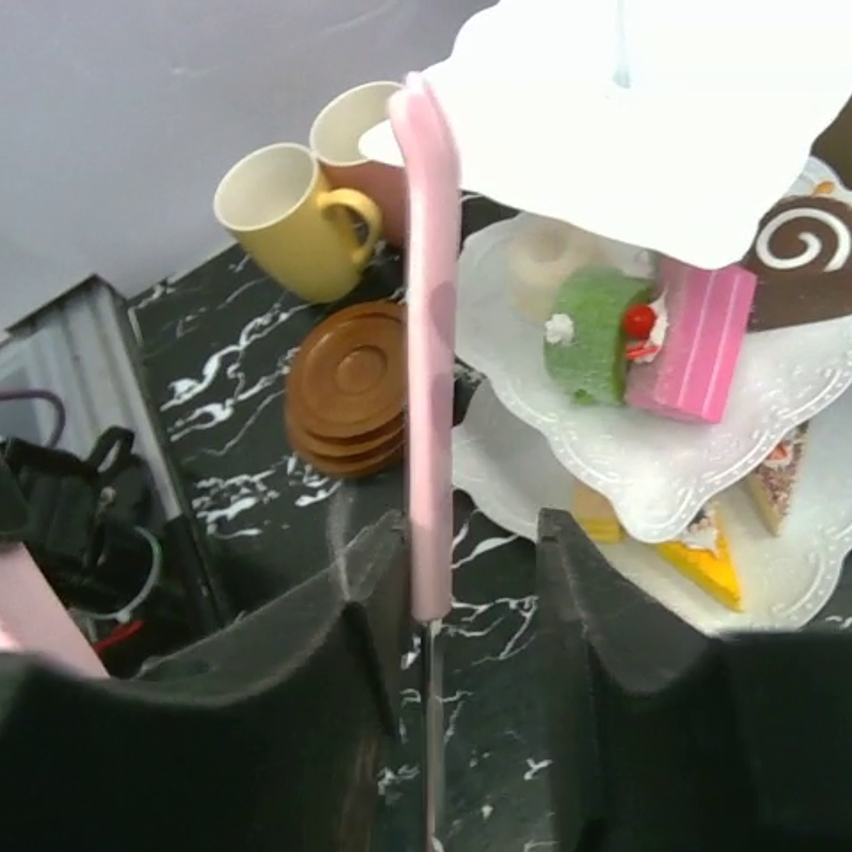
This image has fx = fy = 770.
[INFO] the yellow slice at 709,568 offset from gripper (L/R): 0.113 metres right
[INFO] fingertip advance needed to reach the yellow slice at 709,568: 0.123 metres
